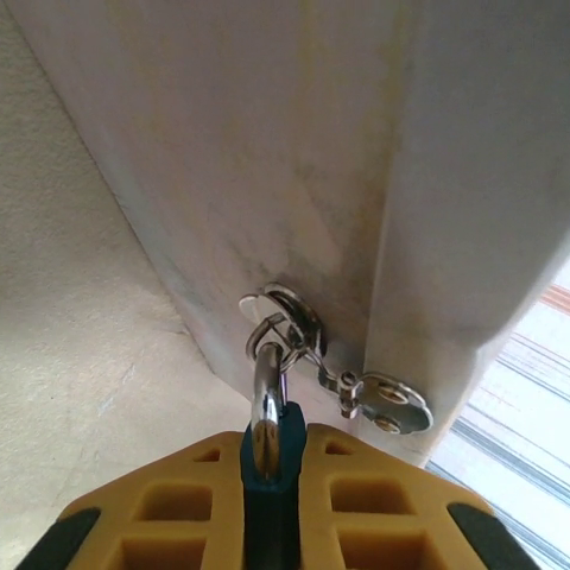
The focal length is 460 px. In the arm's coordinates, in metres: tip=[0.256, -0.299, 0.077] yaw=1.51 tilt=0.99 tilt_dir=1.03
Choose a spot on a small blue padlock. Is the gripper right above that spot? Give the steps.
Small blue padlock: pixel (267, 416)
Going straight down, the gripper lands at: (81, 310)
Error right in the image ≈ 0.000 m
Error up in the image ≈ 0.018 m (measured in the arm's xy plane; from this camera angle, the point appears below the landing spot)
Image right, in the arm's axes = (cos(yaw), sin(yaw)) = (cos(1.51), sin(1.51)) = (0.061, 0.998)
Image up, in the arm's axes = (-sin(yaw), cos(yaw)) = (-0.998, 0.061)
Move = error right · image right + error up · image up = 0.000 · (0.061, 0.998) + 0.018 · (-0.998, 0.061) = (-0.018, 0.001) m
Goal = tip + move = (0.256, -0.299) + (-0.018, 0.001) = (0.238, -0.298) m
Length of the move = √((-0.018)² + 0.001²) = 0.018 m
Lined up (within 0.02 m)? 0.018 < 0.02, so yes
